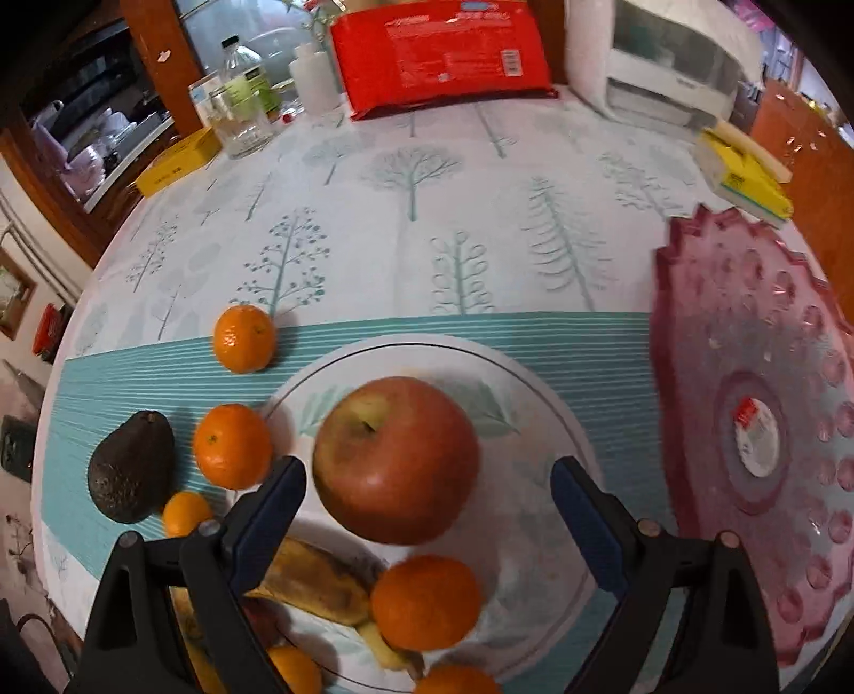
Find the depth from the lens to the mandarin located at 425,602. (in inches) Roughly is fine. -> Roughly 4in
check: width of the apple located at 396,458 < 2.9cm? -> No
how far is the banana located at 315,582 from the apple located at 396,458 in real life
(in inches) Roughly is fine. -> Roughly 3in
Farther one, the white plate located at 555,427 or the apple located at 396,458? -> The white plate
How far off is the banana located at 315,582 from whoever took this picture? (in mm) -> Roughly 112mm
